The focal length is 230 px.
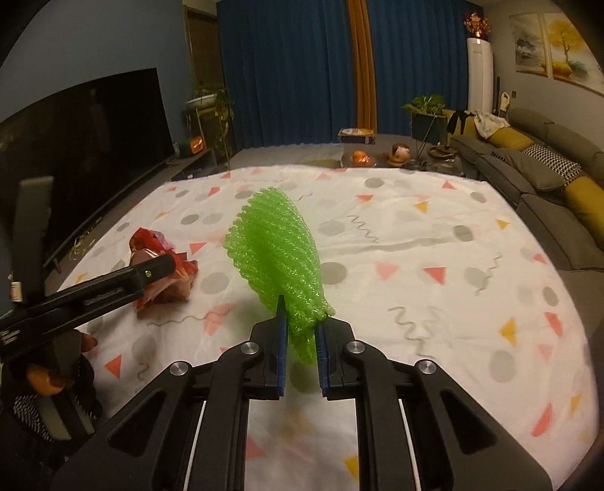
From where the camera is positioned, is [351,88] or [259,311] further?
[351,88]

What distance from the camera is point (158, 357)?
16.2 centimetres

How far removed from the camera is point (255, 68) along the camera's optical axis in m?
2.343

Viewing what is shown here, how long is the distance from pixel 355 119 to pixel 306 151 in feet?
2.543

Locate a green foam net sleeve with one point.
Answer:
(279, 256)

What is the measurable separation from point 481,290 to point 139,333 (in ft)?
1.139

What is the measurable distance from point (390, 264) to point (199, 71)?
2920mm

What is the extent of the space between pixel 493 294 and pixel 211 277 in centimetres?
29.9

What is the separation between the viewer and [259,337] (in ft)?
0.279

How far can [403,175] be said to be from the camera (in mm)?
385

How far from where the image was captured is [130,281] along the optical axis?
0.119m

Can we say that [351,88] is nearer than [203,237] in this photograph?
No

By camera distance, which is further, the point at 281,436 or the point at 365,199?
the point at 365,199

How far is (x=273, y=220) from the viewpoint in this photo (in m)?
0.144

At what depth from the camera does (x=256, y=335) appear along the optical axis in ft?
0.285

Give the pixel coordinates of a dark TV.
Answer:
[83,151]

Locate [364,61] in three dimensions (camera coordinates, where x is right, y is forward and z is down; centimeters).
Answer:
(77.8, 209.2, -224.7)

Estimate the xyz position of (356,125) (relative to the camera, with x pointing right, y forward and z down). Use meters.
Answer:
(0.710, 2.646, -1.547)

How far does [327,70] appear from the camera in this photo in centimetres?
225.7
